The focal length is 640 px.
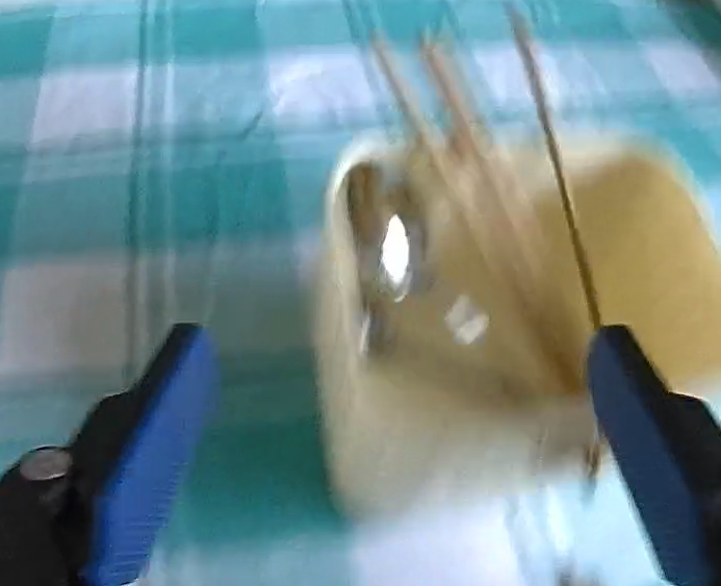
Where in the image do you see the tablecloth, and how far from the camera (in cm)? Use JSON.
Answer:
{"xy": [8, 208], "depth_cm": 36.0}

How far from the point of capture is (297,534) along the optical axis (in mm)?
285

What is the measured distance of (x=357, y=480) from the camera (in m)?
0.255

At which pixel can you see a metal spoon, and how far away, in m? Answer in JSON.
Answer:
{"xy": [393, 250], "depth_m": 0.259}

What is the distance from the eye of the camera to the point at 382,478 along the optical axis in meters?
0.235

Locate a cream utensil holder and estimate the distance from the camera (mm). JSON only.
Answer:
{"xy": [674, 229], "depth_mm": 263}

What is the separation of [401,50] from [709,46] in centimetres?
33.3

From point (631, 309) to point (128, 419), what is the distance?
26.4cm

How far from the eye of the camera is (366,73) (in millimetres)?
462

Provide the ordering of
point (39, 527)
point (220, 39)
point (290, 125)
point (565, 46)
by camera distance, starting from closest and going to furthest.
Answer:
point (39, 527), point (290, 125), point (220, 39), point (565, 46)

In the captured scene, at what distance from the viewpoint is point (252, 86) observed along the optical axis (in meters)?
0.441

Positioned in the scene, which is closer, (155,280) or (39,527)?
(39,527)

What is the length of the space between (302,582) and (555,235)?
202 millimetres

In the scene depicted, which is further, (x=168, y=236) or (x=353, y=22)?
(x=353, y=22)

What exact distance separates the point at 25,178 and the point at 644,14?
585 mm

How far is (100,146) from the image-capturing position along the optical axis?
1.299 feet

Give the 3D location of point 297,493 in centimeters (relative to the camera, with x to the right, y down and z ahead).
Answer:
(-3.0, 9.6, 29.5)

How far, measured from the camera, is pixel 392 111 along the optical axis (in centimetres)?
44.3

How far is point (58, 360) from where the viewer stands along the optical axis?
0.315 metres

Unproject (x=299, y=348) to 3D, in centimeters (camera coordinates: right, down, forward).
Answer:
(-3.2, 2.9, 33.7)
